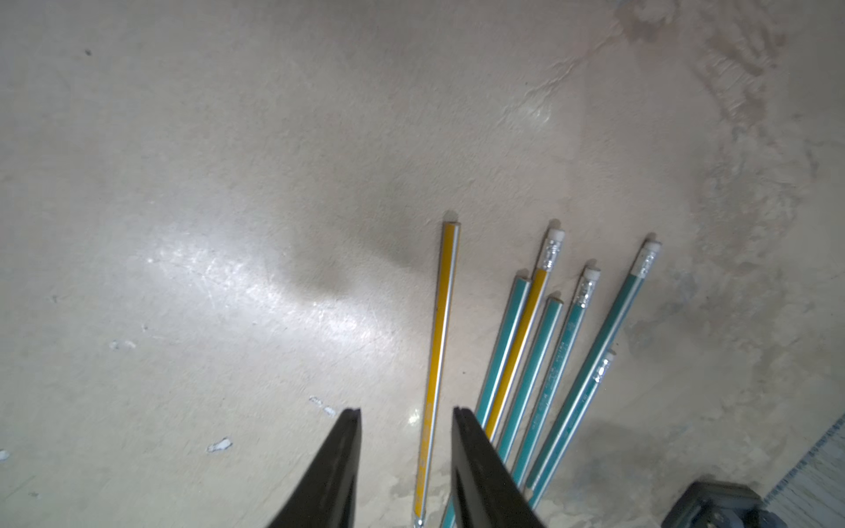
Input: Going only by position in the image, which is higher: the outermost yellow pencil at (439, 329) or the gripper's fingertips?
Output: The outermost yellow pencil at (439, 329).
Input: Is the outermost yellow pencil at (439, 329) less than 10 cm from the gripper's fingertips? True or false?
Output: True.
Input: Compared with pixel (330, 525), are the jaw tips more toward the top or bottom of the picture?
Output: Top.
